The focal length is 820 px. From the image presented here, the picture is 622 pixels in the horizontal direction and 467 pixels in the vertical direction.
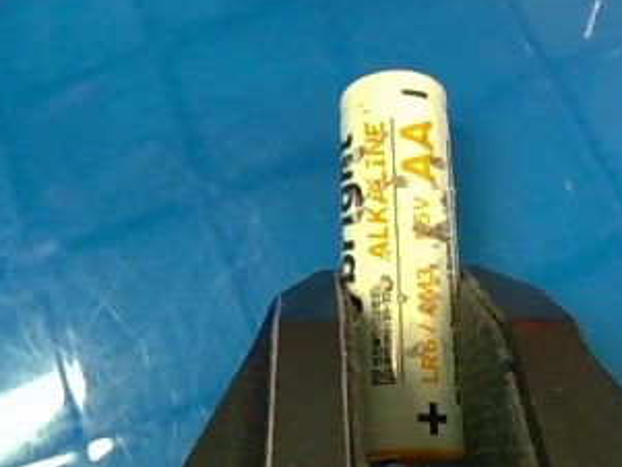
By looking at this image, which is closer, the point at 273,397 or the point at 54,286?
the point at 273,397

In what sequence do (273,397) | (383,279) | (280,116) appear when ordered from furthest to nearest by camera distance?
(280,116) → (383,279) → (273,397)

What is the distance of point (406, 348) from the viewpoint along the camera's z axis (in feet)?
0.307

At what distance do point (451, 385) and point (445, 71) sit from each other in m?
0.055

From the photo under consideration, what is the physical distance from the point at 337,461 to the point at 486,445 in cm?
2.0

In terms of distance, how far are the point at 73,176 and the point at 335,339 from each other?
0.060 meters

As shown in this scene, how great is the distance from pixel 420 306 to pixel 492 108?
4.2cm

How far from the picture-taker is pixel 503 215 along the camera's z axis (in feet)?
0.384

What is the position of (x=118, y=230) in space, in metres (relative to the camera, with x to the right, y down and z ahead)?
(-0.028, 0.000, 0.119)

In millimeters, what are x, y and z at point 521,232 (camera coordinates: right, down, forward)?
(30, 0, 116)

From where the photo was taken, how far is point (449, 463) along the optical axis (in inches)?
3.53

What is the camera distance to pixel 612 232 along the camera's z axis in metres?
0.114

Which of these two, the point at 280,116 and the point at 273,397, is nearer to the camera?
the point at 273,397

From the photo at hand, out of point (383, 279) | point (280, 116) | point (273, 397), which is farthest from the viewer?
point (280, 116)

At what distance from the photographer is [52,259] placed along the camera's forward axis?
0.388ft

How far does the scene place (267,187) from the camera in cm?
12.1

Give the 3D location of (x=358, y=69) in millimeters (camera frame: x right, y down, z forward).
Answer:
(8, -26, 128)

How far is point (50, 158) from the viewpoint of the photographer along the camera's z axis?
0.125m

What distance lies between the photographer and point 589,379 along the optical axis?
2.90 inches

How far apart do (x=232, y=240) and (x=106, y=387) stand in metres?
0.027

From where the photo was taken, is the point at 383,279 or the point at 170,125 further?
the point at 170,125

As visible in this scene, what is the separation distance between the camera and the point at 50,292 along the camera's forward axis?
4.58 inches
